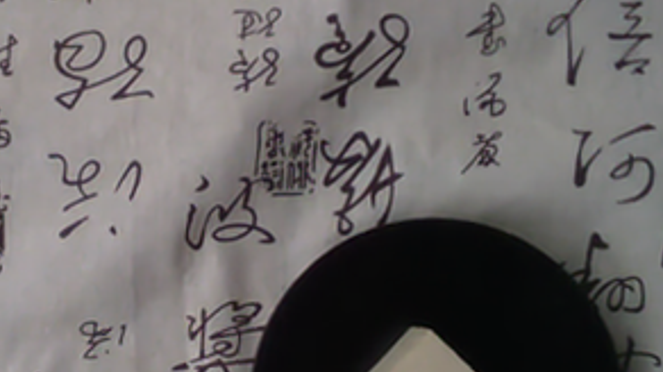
**If I'm looking through this camera, how far away is the spot at pixel (259, 305), in millimetres? Leave out the unit.**
425

**Next, the distance between the spot at pixel (464, 60) and the spot at pixel (539, 207). Answer in millimetres. Leave out the unit.**
68

**How far away from the viewer does the spot at pixel (505, 234) sit, in millimetres? Leave out the unit.**
420

**How far into the scene is the spot at pixel (464, 60), counting from the camera, in millimetres? Leave out the unit.**
442

**What's the camera's distance to the spot at pixel (539, 207), in millimetres? Leave out the unit.**
439

**Say whether the spot at pixel (103, 44) is located less than 200 millimetres from the camera that shot this. True or false?**
False

**What's the distance between the spot at pixel (103, 44) and the spot at pixel (620, 123), in millimetres? Leave out the unit.**
216

**Taking 270 millimetres as the threshold, is the spot at pixel (620, 123) beyond it from the camera? True or false?**
True

